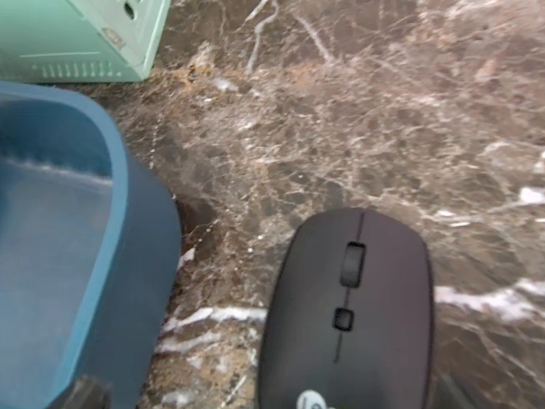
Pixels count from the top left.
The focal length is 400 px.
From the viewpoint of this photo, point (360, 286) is 142mm away.
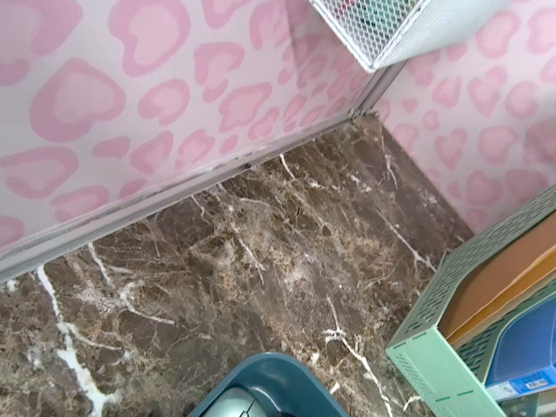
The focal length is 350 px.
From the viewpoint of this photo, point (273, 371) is 327mm away.
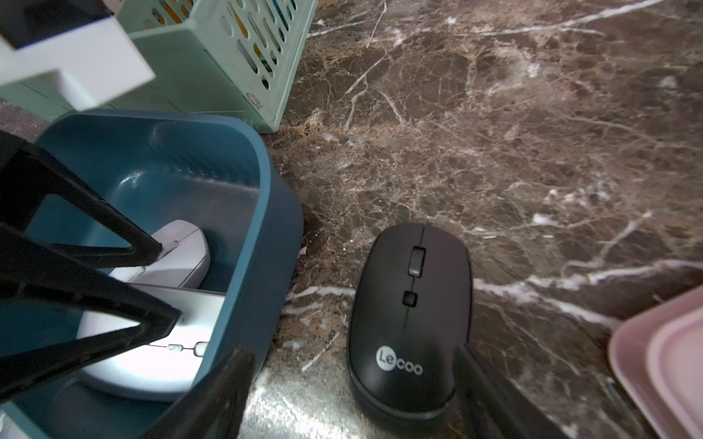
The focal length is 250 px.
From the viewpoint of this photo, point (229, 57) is 163mm away.
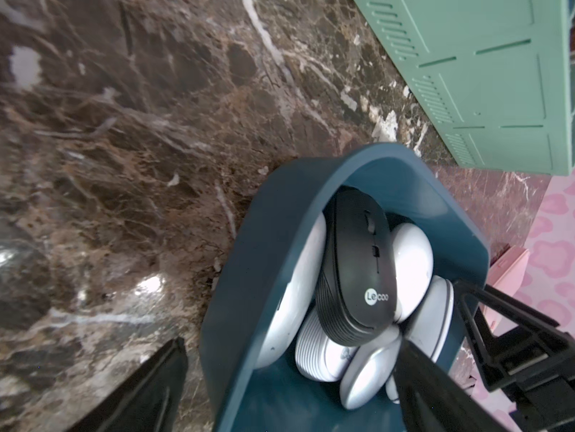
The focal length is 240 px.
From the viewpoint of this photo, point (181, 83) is 109mm away.
